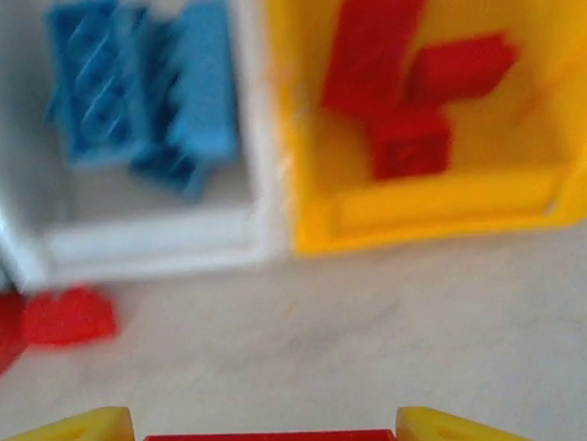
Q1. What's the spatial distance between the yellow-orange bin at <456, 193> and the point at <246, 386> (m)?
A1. It comes to 0.126 metres.

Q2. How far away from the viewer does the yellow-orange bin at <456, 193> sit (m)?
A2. The camera is 0.213 metres from the yellow-orange bin at <456, 193>.

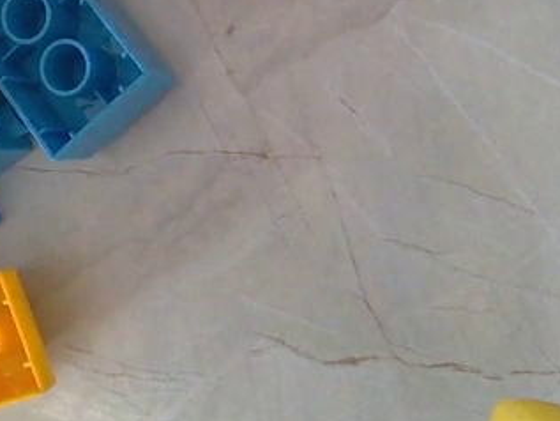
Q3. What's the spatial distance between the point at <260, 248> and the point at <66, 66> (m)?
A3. It comes to 0.065 metres.

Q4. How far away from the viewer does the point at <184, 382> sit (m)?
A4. The camera is 0.181 metres from the point at <184, 382>.

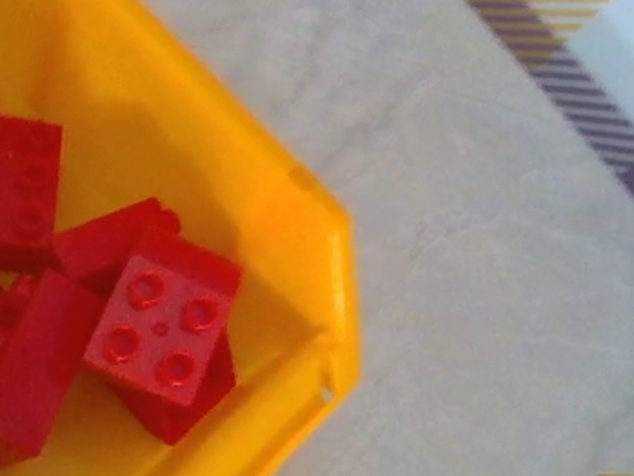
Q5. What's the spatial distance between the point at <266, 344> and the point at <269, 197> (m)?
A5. It comes to 0.053 metres.

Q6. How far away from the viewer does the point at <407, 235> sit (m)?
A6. The camera is 0.313 metres from the point at <407, 235>.

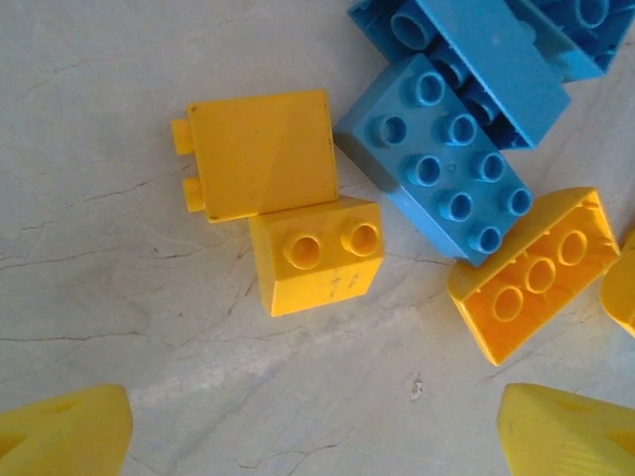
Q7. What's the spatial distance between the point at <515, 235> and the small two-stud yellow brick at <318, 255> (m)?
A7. It comes to 0.079 metres.

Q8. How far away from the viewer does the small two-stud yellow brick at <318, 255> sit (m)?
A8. The camera is 0.108 metres from the small two-stud yellow brick at <318, 255>.

